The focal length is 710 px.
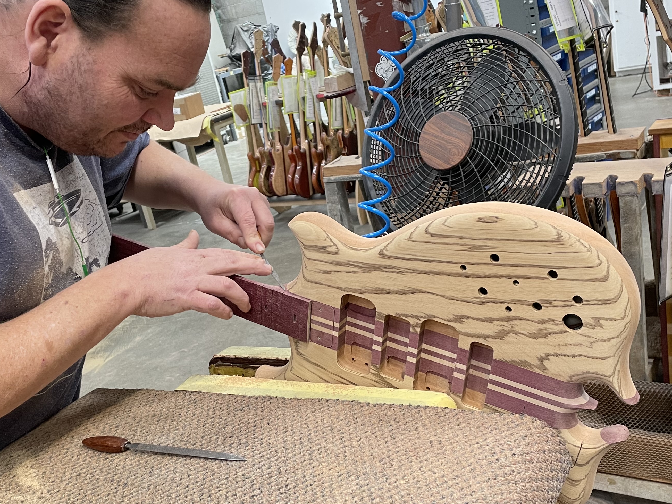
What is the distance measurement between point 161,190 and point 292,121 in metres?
3.19

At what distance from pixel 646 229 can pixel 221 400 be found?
10.2 feet

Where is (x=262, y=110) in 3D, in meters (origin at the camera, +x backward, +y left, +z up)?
(-4.61, 0.47, 0.91)

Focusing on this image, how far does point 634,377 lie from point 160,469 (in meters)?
1.47

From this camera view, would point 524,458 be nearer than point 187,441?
Yes

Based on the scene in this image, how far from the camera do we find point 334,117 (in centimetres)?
428

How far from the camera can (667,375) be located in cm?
180

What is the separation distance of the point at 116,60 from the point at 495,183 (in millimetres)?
574

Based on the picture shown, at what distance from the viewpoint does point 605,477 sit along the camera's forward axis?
165 centimetres

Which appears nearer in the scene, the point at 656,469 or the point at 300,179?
the point at 656,469

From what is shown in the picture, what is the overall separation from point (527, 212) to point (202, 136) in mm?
4782

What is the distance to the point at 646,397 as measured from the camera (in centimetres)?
166

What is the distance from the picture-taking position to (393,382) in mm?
958

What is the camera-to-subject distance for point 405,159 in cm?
119

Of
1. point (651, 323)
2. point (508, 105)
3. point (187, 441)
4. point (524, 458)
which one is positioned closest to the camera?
point (524, 458)

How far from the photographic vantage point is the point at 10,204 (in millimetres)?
884

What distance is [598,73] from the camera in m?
2.35

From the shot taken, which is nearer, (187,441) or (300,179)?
(187,441)

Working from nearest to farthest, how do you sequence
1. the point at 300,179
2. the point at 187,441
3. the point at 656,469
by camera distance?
the point at 187,441 < the point at 656,469 < the point at 300,179

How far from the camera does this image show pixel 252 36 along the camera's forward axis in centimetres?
617

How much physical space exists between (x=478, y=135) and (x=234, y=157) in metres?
6.50

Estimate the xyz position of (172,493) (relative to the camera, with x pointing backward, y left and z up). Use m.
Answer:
(-0.76, 0.18, -0.26)

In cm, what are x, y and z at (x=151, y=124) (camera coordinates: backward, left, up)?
(-102, 26, 18)
